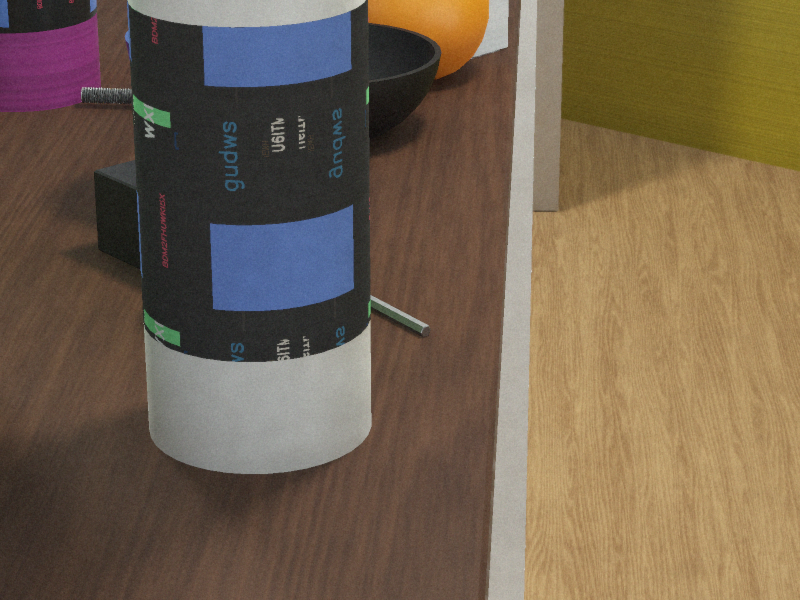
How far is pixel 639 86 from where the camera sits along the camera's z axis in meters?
3.95

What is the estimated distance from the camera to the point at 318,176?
0.68 m

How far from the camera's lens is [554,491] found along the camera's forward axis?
2682mm

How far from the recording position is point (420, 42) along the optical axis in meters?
1.05

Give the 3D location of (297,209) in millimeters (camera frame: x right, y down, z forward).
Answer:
(-32, -28, 681)

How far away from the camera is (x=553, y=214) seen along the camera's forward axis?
3.60 metres

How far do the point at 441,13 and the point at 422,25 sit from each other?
0.01 m

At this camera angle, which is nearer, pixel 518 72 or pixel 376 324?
pixel 376 324

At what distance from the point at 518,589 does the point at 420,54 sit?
2.023ft

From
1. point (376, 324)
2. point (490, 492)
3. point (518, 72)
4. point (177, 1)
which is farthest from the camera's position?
point (518, 72)

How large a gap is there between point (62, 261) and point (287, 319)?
0.22 meters

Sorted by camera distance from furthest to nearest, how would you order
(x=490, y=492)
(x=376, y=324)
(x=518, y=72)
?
(x=518, y=72)
(x=376, y=324)
(x=490, y=492)

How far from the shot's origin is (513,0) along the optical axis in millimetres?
1276

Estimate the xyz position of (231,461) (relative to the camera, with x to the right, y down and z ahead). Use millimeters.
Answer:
(-55, 53, 712)

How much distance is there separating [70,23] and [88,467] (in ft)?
1.34

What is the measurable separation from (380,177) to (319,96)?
0.31 metres

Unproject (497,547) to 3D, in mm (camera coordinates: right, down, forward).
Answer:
(70, 177, 1560)

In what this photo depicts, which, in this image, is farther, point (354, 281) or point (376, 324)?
point (376, 324)

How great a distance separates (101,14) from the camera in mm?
1249

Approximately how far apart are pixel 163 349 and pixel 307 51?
0.11 metres

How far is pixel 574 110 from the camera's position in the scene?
4054 millimetres

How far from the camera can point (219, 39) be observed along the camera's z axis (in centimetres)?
65.7

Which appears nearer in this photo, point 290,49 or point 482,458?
point 290,49
